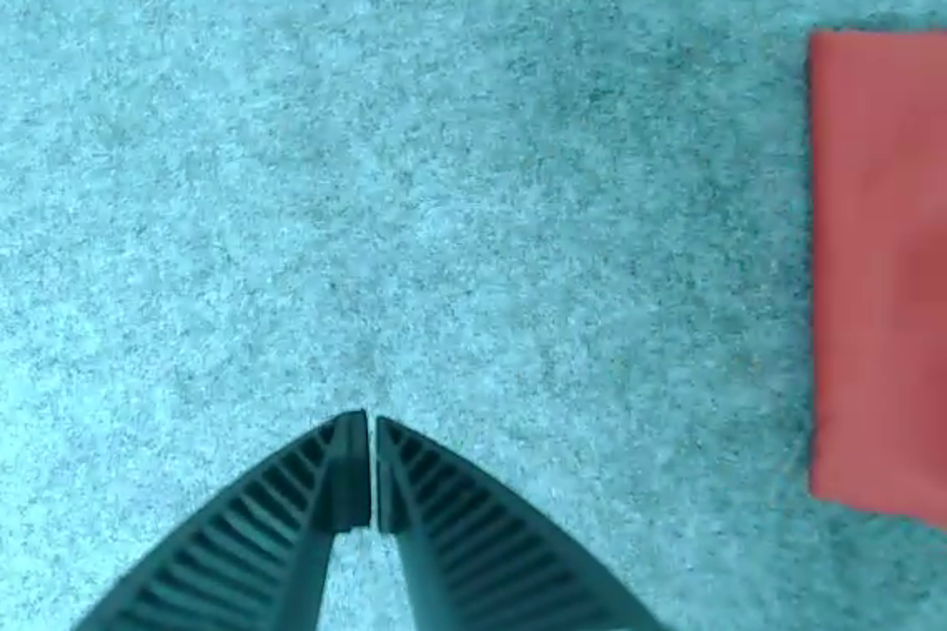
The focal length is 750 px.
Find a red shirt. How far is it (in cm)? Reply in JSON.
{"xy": [881, 253], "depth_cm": 24.6}
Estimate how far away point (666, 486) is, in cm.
26.1
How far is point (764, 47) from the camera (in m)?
0.252
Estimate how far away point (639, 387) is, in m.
0.261
